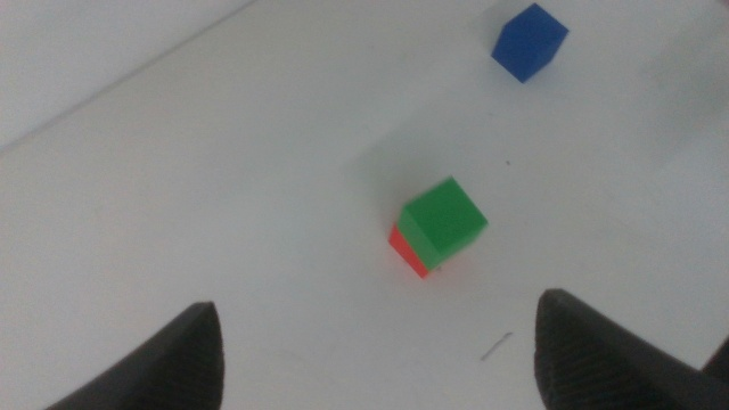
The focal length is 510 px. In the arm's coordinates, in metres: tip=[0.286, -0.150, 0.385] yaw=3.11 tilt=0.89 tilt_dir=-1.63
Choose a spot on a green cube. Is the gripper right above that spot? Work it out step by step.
Green cube: at (441, 222)
Going straight down, the gripper lands: below the image
Gap right in the image ≈ 0.061 m
Gap up in the image ≈ 0.149 m
Image right, in the arm's axes = (cos(yaw), sin(yaw)) = (cos(3.11), sin(3.11)) = (-1.000, 0.032)
Image up, in the arm's axes = (-sin(yaw), cos(yaw)) = (-0.032, -1.000)
Move = gap right × image right + gap up × image up = 0.061 × (-1.000, 0.032) + 0.149 × (-0.032, -1.000) = (-0.066, -0.147) m
Goal = tip + move = (0.286, -0.150) + (-0.066, -0.147) = (0.220, -0.297) m
Distance to move = √((-0.066)² + (-0.147)²) = 0.161 m
Lined up (within 0.02 m)? 0.161 ≥ 0.02, so no
